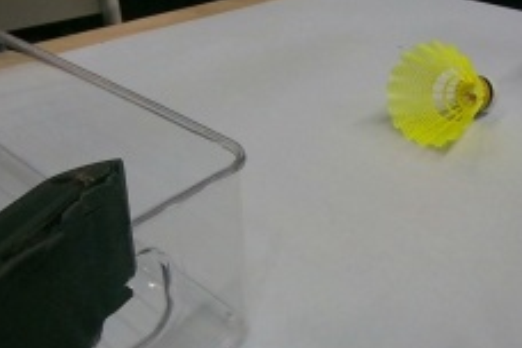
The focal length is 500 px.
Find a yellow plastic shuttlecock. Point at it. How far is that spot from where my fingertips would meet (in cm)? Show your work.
Where the fingertips would meet: pixel (372, 195), depth ≈ 11.4 cm
Yellow plastic shuttlecock: pixel (438, 95), depth ≈ 32.3 cm
Forward = object depth − fingertip depth = 32.3 − 11.4 = 20.9 cm
Right of the fingertips ≈ 6.1 cm
Down from the fingertips ≈ -5.2 cm
Total distance = √(forward² + right² + down²) = √(20.9² + 6.1² + (-5.2)²) = 22.4 cm
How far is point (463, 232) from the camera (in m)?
0.243
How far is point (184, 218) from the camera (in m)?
0.133
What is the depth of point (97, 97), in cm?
19.0
